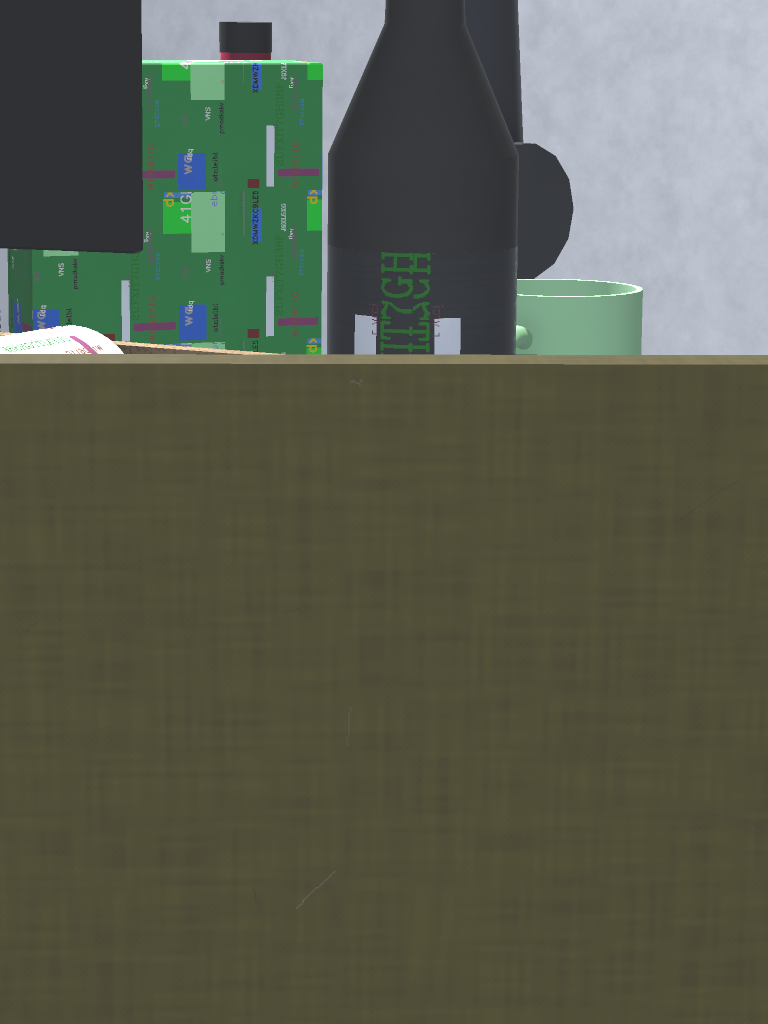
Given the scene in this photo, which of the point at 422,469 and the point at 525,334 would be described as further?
the point at 525,334

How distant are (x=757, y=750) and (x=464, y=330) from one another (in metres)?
0.35

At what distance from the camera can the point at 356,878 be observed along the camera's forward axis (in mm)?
788

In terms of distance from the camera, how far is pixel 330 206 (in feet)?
3.65

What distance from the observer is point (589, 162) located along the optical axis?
5133 mm

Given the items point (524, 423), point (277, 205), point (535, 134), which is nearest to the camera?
point (524, 423)

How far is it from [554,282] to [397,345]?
0.33 meters

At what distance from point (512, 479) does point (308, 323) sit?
766 mm

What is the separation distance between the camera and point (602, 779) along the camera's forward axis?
786mm

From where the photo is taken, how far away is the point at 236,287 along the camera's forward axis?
4.948 feet

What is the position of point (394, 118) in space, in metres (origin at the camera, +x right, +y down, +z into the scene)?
(0.004, -0.152, 1.086)

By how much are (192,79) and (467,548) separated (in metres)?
0.76

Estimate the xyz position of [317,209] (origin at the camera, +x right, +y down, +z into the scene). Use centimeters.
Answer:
(-3.6, -16.3, 151.6)

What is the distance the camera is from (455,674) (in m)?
0.78

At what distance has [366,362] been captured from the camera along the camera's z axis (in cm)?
76.4

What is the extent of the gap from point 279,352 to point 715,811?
76.8cm

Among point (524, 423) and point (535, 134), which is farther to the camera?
point (535, 134)

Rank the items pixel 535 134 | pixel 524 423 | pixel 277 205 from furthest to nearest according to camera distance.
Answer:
pixel 535 134, pixel 277 205, pixel 524 423

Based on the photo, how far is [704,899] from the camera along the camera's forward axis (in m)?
0.79

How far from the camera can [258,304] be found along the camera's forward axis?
151.4cm

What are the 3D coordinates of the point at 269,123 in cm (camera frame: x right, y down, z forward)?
(-6.1, -20.7, 149.8)

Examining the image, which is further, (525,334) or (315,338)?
(315,338)

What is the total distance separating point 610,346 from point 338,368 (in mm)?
598
